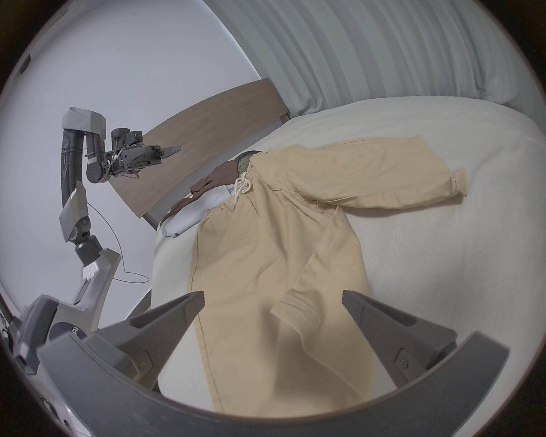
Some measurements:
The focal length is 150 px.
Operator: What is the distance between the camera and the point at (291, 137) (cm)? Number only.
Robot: 65.6
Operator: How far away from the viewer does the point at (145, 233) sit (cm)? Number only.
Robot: 78.2
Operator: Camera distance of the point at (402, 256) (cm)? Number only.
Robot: 10.6
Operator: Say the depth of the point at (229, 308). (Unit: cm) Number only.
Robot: 15.7
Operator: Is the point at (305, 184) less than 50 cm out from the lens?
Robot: Yes
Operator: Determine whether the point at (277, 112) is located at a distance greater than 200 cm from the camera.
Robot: No
